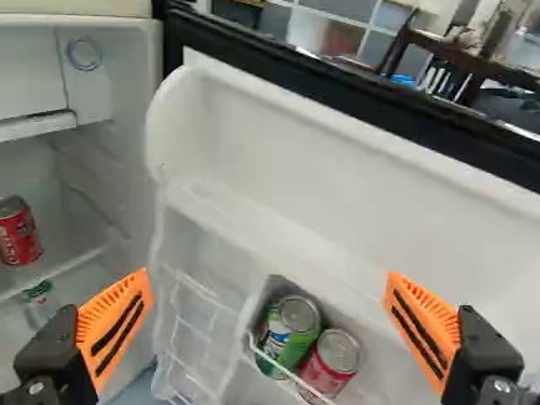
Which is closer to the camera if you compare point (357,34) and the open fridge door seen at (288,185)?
Pretty sure it's the open fridge door seen at (288,185).
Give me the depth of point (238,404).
Roughly 529 mm.
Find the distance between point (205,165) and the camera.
About 357 mm from the camera.
